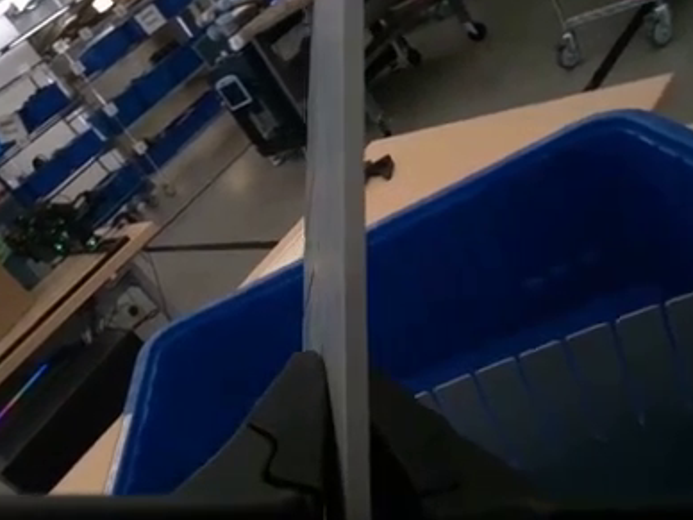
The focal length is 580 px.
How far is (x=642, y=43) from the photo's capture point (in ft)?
9.132

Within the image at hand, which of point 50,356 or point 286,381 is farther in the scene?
point 50,356

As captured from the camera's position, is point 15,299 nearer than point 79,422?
No

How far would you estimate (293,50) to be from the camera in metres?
3.795

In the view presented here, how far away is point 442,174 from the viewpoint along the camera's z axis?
47.70 inches

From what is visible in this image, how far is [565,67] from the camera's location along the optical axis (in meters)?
2.943

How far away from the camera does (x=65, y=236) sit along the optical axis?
95.75 inches

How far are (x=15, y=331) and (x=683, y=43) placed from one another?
9.816 ft

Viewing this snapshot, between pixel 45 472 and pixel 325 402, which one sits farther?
pixel 45 472

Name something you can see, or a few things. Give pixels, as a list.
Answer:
- grey slotted divider sheet (334,165)

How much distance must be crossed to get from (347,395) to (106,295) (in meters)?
2.495

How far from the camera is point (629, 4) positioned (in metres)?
2.800

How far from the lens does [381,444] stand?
7.5 centimetres

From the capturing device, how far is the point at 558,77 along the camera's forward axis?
114.20 inches

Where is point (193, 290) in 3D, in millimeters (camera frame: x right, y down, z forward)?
(-911, 181, 3360)

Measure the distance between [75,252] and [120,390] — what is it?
0.936 meters

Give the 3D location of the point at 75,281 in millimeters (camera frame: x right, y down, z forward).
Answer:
(-1092, 86, 2223)

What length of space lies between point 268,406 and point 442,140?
1.306 meters
